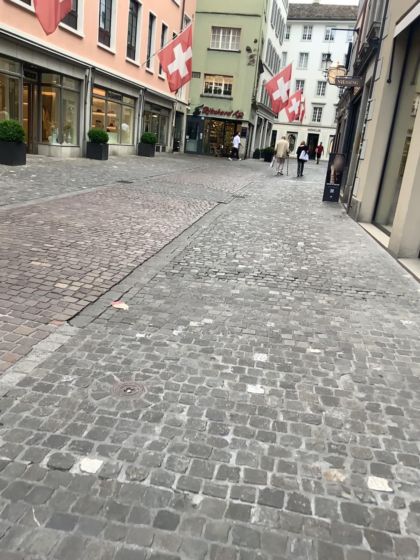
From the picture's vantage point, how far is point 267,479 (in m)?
1.90

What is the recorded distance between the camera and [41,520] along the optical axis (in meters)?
1.62

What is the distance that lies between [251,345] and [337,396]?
0.74 m

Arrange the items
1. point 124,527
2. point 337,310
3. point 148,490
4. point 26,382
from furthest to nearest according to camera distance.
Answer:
point 337,310, point 26,382, point 148,490, point 124,527

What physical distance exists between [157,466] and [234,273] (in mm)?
3021

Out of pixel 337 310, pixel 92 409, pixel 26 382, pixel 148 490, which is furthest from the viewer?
pixel 337 310

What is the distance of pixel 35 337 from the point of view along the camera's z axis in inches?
118

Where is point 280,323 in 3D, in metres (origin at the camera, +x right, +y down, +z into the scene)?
(0.55, 0.39, 3.60)

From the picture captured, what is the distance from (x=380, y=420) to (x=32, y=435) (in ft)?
5.53

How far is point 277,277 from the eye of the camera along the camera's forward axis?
15.5ft

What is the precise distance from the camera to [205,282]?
4.48 metres

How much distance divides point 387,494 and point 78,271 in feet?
10.8

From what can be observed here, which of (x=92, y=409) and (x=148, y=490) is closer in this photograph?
(x=148, y=490)

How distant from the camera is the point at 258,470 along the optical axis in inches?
76.5

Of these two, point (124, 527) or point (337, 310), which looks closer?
point (124, 527)

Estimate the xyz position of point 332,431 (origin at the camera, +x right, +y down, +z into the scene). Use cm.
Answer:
(60, 76, 225)

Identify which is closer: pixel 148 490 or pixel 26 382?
pixel 148 490

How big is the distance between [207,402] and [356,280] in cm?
295

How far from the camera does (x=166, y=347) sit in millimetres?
3021

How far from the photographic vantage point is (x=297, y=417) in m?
2.34

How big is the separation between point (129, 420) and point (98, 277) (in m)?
2.26

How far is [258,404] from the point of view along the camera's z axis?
2428 mm

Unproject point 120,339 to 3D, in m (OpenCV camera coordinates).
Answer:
(-0.59, 0.43, 3.10)
